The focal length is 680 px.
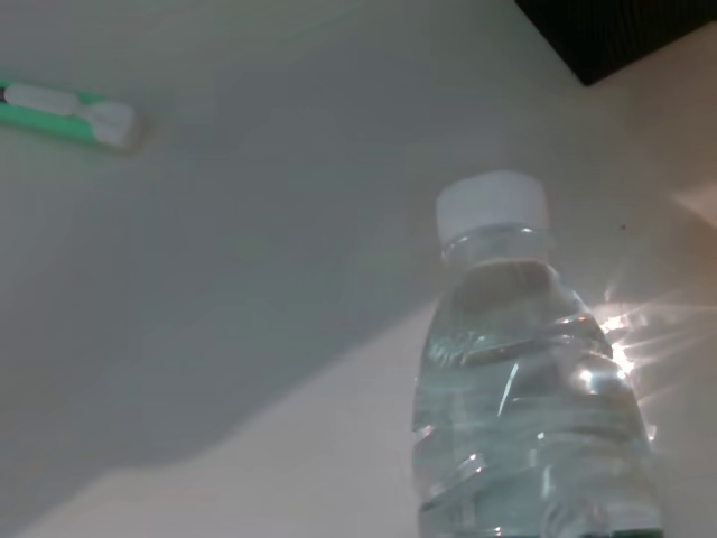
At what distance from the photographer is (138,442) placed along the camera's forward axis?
8.33 inches

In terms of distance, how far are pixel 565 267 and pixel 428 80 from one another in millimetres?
88

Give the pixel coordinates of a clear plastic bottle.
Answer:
(527, 380)

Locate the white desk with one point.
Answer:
(248, 280)

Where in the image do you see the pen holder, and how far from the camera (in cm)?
(622,34), 24.7 cm

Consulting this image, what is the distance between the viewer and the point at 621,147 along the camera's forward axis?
248 millimetres

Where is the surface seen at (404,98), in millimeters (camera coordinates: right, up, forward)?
(15, 65, 257)

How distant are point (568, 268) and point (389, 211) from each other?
6.4 cm

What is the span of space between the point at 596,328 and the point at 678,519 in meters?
0.060

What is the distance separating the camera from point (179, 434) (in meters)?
0.212

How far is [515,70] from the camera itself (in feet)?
0.855

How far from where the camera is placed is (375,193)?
0.242m

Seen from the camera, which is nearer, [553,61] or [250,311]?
[250,311]

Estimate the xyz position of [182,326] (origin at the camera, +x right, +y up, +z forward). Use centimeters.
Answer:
(-6.1, -1.9, 22.5)

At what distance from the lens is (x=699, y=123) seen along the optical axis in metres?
0.251

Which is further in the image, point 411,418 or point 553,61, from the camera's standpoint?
point 553,61

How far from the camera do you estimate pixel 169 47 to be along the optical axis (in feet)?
0.878

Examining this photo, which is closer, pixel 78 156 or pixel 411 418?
pixel 411 418

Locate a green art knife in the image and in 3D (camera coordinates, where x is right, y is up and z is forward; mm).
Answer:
[68, 112], at (-105, 56, 242)

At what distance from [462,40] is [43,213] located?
16.8 centimetres

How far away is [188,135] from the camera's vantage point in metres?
0.252
